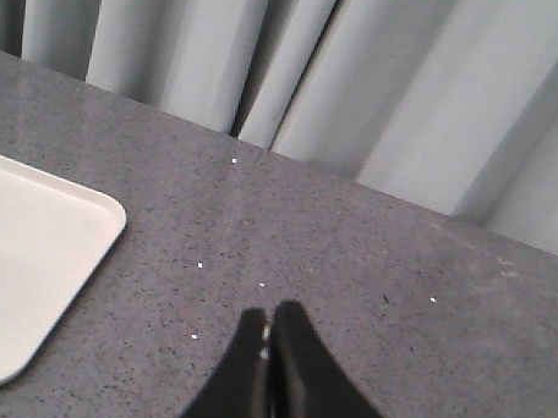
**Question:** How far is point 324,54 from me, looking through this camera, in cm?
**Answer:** The depth is 65.8 centimetres.

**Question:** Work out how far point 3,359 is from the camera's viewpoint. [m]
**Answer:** I'd estimate 0.404 metres.

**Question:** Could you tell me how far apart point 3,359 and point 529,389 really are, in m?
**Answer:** It's about 0.432 metres.

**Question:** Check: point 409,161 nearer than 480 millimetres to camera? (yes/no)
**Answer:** No

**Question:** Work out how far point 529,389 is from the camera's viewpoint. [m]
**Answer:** That's 0.547 metres.

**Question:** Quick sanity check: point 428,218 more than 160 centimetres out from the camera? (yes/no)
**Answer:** No

